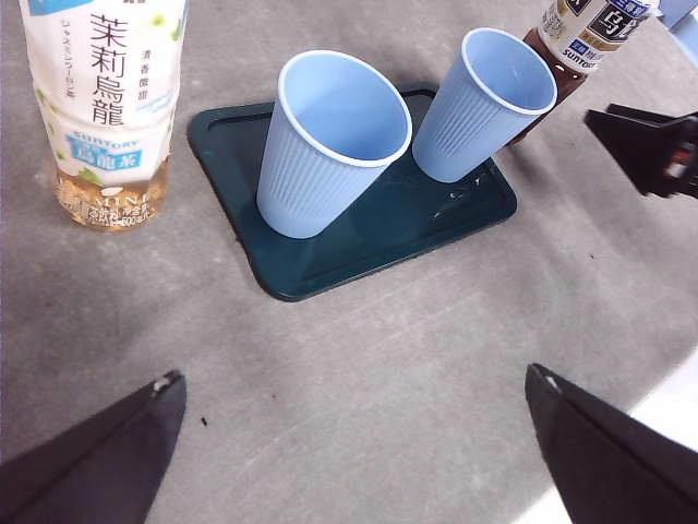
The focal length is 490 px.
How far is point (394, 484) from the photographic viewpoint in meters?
0.316

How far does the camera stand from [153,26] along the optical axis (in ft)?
0.640

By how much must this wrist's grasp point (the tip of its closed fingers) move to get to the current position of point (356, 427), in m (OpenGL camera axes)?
(-0.002, -0.077, -0.199)

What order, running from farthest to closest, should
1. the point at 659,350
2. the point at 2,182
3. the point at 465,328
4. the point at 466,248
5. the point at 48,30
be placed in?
the point at 659,350, the point at 466,248, the point at 465,328, the point at 2,182, the point at 48,30

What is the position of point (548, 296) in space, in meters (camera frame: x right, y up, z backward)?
(0.171, -0.030, -0.445)

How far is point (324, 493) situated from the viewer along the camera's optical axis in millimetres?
296

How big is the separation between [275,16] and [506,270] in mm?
316

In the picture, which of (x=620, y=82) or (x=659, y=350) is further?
(x=620, y=82)

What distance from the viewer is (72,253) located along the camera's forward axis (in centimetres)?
30.0

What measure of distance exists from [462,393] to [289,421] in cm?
13.3

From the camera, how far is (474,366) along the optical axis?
38.0cm

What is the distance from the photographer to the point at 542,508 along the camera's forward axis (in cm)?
34.9

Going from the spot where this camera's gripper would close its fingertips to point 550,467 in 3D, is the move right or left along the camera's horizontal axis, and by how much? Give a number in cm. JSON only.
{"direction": "right", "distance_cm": 4.2}

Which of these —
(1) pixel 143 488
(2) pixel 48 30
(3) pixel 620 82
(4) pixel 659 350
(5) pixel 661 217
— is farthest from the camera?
(3) pixel 620 82

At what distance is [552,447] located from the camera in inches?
4.25

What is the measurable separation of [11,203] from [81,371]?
11.3cm

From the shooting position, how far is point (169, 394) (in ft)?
0.369

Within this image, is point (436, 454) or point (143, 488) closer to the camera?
point (143, 488)

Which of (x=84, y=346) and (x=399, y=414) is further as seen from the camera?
(x=399, y=414)

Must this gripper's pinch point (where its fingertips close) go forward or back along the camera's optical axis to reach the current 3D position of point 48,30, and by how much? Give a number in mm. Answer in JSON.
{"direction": "forward", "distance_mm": 66}

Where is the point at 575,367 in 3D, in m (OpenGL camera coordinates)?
(0.184, -0.088, -0.420)

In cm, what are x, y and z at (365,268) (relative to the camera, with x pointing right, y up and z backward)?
(0.7, -0.4, -37.1)

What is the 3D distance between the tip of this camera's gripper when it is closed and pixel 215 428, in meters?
0.197

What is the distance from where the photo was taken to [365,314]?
0.361m

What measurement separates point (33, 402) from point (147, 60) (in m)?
0.185

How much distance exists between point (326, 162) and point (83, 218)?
15.3cm

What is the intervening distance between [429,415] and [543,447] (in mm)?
243
